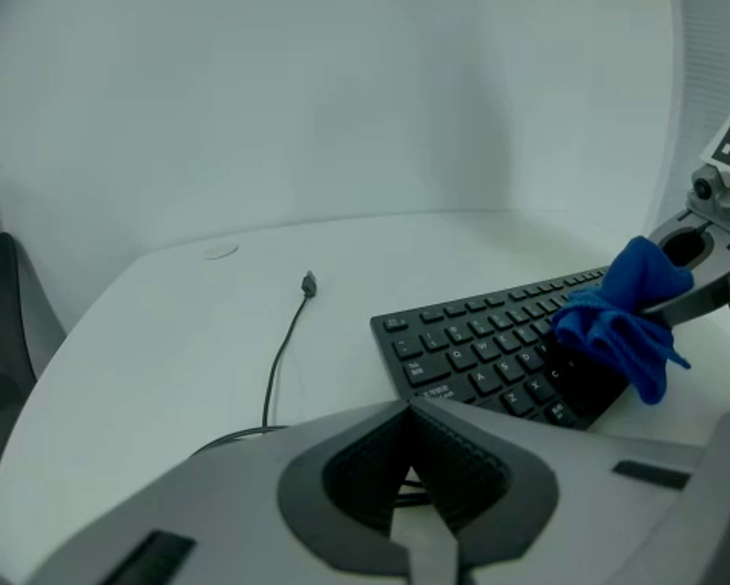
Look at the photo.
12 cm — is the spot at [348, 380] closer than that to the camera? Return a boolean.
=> false
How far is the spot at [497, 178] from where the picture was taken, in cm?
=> about 46.5 cm
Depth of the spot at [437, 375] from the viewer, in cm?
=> about 12.2 cm
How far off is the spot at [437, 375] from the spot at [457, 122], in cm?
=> about 49.9 cm
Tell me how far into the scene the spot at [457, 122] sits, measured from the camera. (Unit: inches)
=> about 15.1 in
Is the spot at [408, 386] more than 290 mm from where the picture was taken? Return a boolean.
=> false
